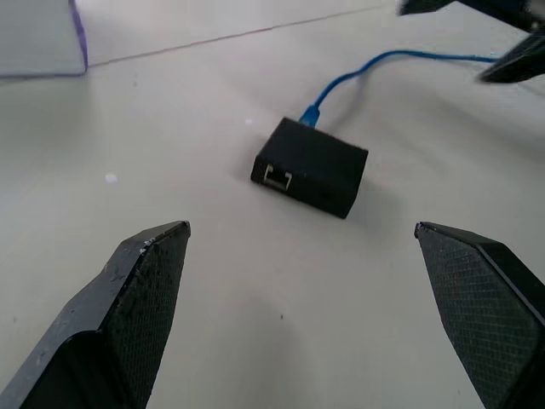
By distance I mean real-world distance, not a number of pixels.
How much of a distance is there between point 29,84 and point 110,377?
194mm

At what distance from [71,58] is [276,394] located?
193 mm

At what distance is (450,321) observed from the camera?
83mm

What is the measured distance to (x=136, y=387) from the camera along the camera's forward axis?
66 millimetres

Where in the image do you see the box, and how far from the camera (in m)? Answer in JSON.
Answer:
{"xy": [311, 166], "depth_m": 0.178}

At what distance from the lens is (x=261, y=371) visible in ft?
0.372

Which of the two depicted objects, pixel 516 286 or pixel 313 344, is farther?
pixel 313 344

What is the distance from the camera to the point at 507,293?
0.062 m

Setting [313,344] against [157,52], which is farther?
[157,52]

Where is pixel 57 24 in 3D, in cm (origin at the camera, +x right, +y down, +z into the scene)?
(-10.8, -9.2, 16.7)

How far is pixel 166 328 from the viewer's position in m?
0.081

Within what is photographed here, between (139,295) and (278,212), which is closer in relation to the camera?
(139,295)

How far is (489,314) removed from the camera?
0.221ft

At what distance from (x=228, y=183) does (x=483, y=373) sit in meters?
0.135

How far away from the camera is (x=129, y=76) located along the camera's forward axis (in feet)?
0.709

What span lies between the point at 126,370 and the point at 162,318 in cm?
1.6

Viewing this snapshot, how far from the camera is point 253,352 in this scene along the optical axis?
0.117 metres

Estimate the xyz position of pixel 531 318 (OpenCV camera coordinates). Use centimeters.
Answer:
(4.6, 2.0, 5.9)
